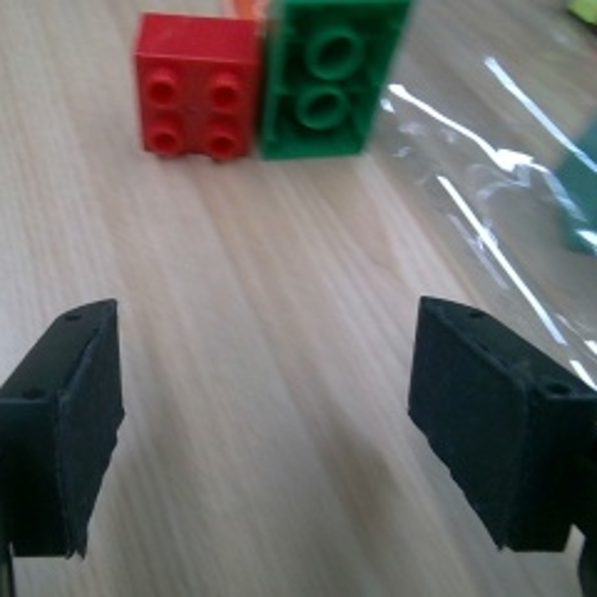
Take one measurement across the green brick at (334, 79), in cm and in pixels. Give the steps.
Real span: about 3.2 cm
Edge pixels: (266, 74), (383, 83)
Span in pixels = sqrt((383 - 266)^2 + (83 - 74)^2) = 117 px
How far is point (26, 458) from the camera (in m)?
0.07
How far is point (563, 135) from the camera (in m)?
0.17
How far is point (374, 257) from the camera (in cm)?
14.2
